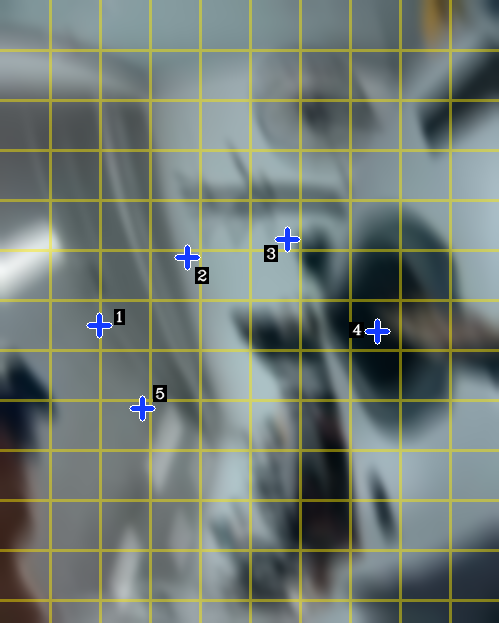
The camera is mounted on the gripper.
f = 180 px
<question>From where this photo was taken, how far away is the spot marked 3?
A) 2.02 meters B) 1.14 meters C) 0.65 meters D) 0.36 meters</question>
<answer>A) 2.02 meters</answer>
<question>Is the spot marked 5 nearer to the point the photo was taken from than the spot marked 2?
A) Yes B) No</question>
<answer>B) No</answer>
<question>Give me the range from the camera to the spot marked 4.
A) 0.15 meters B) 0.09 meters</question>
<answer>B) 0.09 meters</answer>
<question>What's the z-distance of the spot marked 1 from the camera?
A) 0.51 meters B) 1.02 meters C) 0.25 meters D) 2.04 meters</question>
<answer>D) 2.04 meters</answer>
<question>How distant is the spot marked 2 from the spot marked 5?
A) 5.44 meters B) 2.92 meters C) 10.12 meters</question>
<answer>B) 2.92 meters</answer>
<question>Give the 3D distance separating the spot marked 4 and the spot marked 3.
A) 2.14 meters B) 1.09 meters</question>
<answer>A) 2.14 meters</answer>
